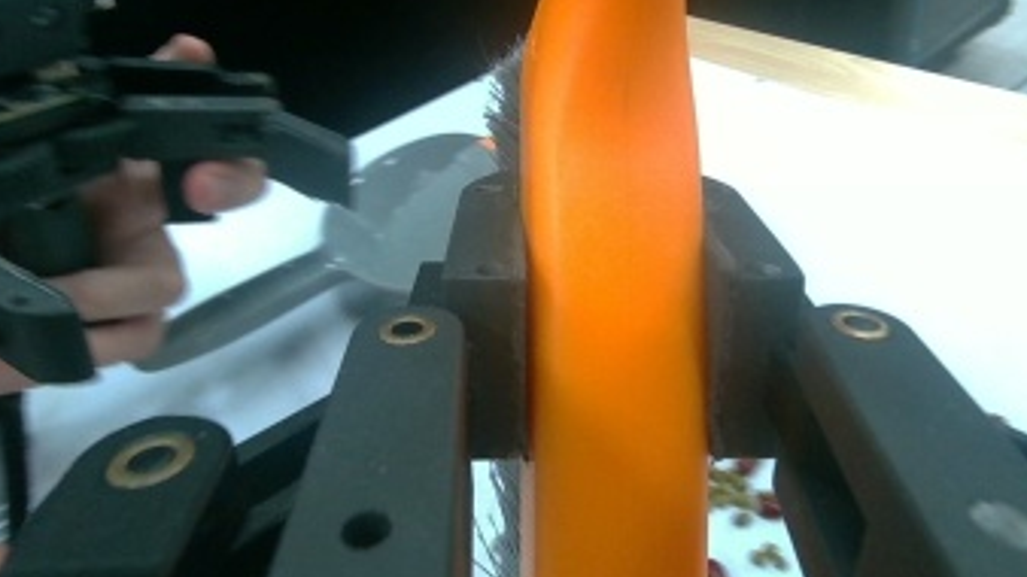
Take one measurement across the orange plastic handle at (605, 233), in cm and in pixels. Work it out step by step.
Physical size: about 2.2 cm
Edge pixels: (527, 233), (700, 233)
Size in the image = 700 - 527 = 173 px
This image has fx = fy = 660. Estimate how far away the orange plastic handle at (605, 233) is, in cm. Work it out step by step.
Distance from the camera = focal length * physical size / size in the image = 660 * 2.2 / 173 = 8.4 cm
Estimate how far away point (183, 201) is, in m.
0.23
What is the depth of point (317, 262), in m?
0.34
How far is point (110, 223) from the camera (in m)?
0.23
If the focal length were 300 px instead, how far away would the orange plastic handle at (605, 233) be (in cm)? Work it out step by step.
Distance from the camera = focal length * physical size / size in the image = 300 * 2.2 / 173 = 3.8 cm
